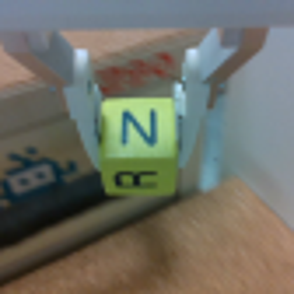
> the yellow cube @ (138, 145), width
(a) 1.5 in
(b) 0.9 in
a
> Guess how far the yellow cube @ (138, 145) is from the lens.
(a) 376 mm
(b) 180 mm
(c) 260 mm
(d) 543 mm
b
